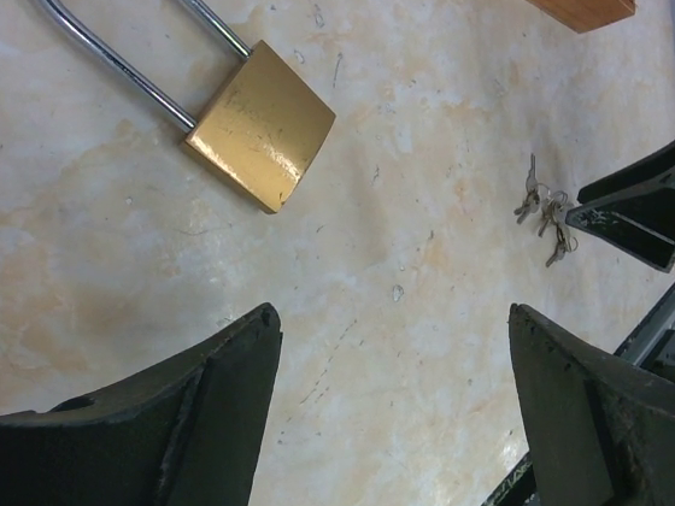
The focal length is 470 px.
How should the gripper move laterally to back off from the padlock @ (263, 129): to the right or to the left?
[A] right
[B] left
A
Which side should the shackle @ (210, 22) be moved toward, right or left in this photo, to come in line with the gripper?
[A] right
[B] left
A
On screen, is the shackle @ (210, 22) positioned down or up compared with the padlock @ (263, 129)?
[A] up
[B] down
A
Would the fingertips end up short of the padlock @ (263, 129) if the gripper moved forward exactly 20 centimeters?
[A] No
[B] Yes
A
